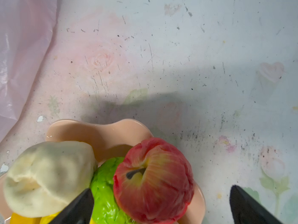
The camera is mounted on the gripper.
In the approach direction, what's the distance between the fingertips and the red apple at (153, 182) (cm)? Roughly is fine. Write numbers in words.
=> One centimetre
